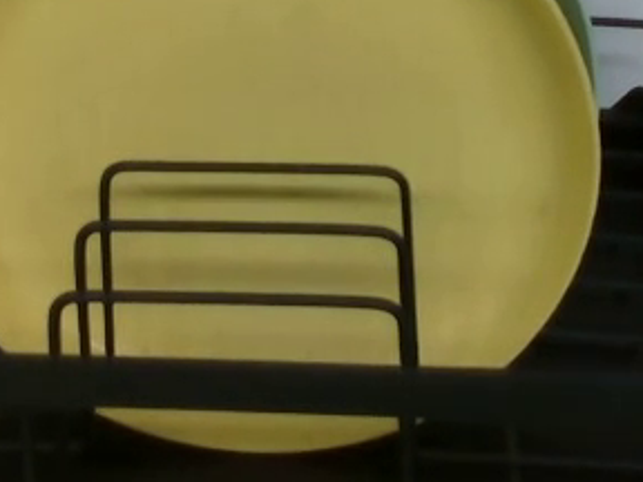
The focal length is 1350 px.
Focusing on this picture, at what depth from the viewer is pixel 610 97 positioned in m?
0.662

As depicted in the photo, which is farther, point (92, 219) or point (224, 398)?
point (92, 219)

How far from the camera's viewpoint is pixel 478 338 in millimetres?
441

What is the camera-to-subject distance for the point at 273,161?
1.360 feet

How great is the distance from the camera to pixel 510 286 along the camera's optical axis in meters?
0.429

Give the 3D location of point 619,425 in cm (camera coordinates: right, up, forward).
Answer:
(6.5, -4.1, 29.6)

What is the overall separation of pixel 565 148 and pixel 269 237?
98mm

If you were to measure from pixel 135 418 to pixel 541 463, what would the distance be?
138 millimetres

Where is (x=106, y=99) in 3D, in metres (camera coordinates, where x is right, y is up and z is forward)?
(-0.063, 0.042, 0.402)

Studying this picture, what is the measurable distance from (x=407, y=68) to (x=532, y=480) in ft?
0.499

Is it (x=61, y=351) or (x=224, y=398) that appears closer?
(x=224, y=398)

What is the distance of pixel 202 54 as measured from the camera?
391 mm

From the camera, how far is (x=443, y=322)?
439 mm

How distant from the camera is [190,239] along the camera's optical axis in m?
0.430

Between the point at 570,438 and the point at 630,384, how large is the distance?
18.5cm

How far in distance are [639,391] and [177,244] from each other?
18.4cm

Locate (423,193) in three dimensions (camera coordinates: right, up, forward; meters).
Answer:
(0.032, 0.015, 0.419)

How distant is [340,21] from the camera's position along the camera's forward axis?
381mm

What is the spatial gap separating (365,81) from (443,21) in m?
0.031

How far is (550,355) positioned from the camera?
1.659 feet
